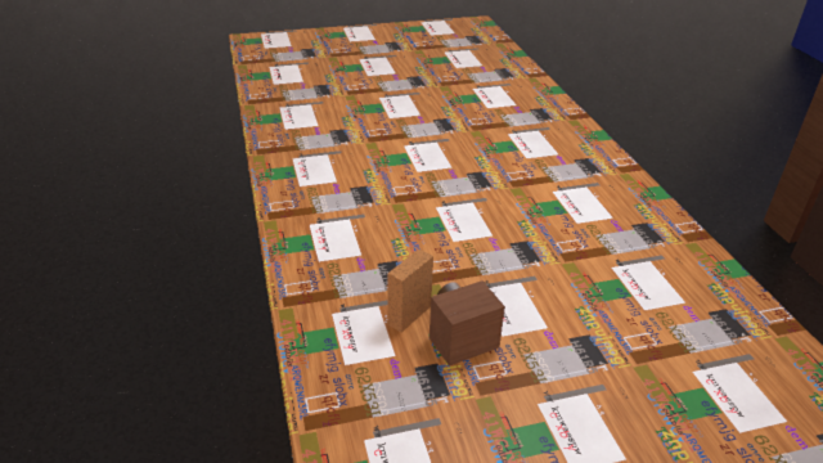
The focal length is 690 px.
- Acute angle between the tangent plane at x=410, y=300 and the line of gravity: 0 deg
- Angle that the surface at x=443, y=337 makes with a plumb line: 0 deg
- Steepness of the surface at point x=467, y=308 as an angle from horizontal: 0 deg
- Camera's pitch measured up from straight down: 53 deg
